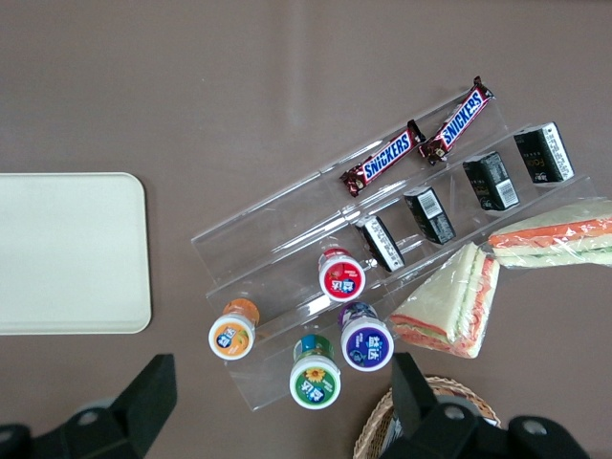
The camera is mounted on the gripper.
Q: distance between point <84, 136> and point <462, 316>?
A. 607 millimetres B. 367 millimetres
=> A.
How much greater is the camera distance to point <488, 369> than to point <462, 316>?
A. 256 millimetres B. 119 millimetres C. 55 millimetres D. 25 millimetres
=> A.
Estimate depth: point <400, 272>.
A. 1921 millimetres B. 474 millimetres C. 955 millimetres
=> B.
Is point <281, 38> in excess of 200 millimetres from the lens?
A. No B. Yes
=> B.
